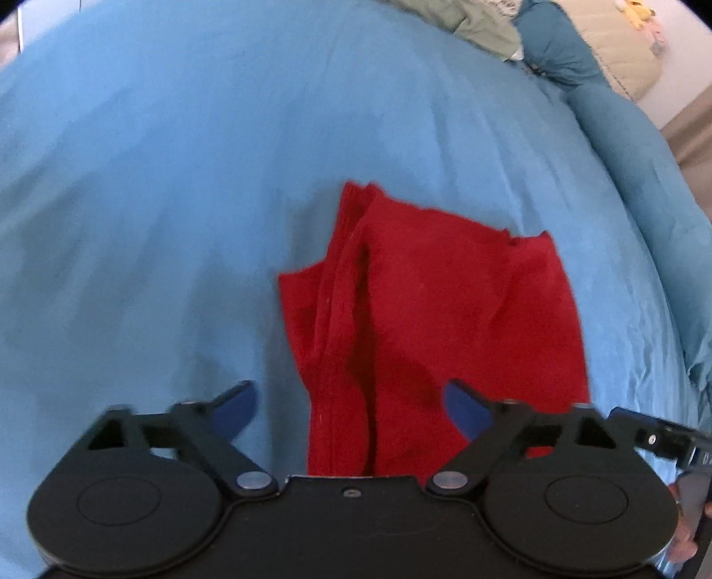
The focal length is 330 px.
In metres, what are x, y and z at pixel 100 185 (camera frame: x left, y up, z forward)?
(0.169, 0.082, 0.160)

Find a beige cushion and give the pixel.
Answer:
(623, 48)

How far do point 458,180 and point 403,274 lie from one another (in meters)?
0.16

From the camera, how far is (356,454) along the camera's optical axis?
0.512ft

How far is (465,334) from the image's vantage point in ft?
0.64

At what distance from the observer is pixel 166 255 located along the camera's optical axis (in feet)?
0.54

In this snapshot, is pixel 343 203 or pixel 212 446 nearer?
pixel 212 446

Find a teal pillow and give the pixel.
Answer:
[560,48]

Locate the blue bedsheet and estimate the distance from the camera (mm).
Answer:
(177, 177), 185 mm

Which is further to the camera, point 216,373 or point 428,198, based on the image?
point 428,198

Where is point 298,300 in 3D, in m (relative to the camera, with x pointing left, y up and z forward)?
(0.032, 0.005, 0.184)

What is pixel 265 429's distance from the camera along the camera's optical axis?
0.506ft

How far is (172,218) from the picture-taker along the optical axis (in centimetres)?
17.5

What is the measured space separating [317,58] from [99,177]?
0.939 ft

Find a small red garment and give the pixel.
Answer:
(426, 311)

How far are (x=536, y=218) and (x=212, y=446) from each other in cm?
38.3

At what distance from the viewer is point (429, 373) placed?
17.6 cm

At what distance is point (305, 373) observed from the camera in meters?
0.17

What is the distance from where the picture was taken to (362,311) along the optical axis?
18.9cm

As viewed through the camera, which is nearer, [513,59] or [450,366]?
[450,366]

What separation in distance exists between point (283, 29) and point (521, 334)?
46.2cm
